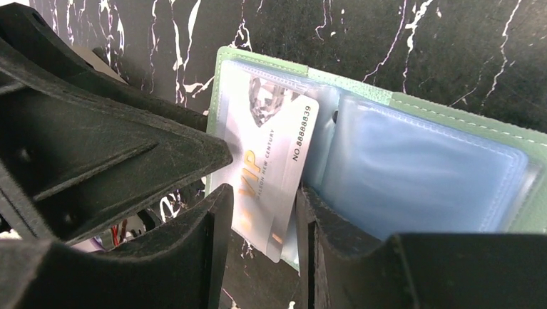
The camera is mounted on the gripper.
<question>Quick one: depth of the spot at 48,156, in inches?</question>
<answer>approx. 4.9 inches</answer>
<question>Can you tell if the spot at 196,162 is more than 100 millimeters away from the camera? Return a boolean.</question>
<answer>true</answer>
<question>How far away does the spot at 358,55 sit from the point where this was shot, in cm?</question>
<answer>approx. 12.4 centimeters</answer>
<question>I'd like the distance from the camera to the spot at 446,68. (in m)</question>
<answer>approx. 0.104 meters</answer>
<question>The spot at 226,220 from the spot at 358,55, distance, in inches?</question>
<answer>approx. 3.5 inches</answer>
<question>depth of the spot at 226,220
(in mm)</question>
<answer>approx. 136 millimeters</answer>
